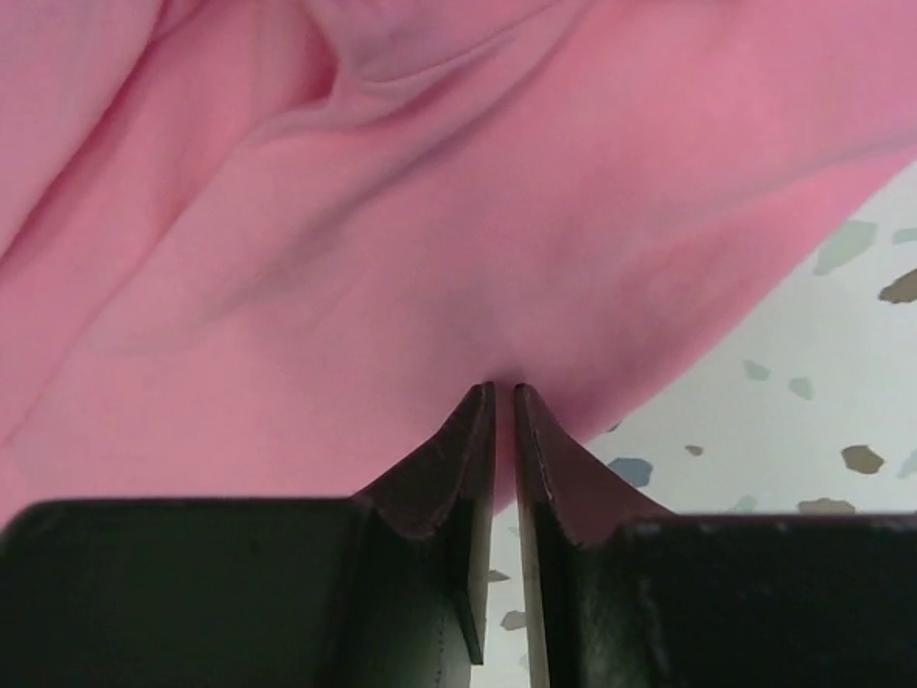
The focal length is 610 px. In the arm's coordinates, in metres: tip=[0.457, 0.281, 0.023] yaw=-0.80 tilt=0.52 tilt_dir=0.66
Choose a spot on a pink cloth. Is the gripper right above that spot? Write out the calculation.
Pink cloth: pixel (326, 188)
Going straight down, the gripper lands at: (501, 395)
Offset right in the image ≈ -0.036 m
Offset up in the image ≈ 0.052 m
Image right, in the arm's axes = (cos(yaw), sin(yaw)) = (cos(-0.80), sin(-0.80)) = (0.697, -0.717)
Image up, in the arm's axes = (-sin(yaw), cos(yaw)) = (0.717, 0.697)
Move = offset right · image right + offset up · image up = -0.036 · (0.697, -0.717) + 0.052 · (0.717, 0.697) = (0.012, 0.062) m
Goal = tip + move = (0.457, 0.281) + (0.012, 0.062) = (0.469, 0.343) m
Distance to move = √(0.012² + 0.062²) = 0.063 m
Lined up (within 0.02 m)? 0.063 ≥ 0.02, so no
